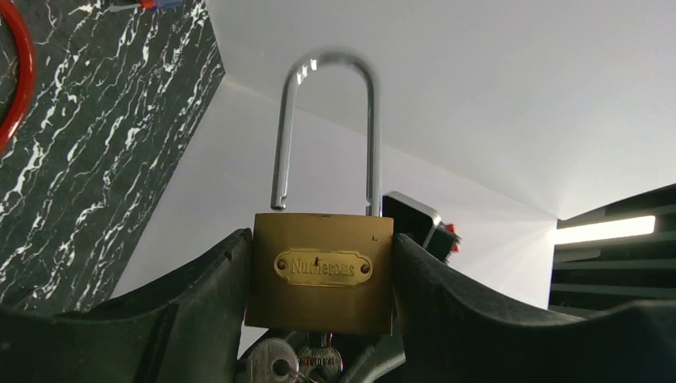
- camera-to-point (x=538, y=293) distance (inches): 35.1
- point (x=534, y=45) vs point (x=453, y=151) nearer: point (x=534, y=45)
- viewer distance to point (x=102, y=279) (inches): 26.9
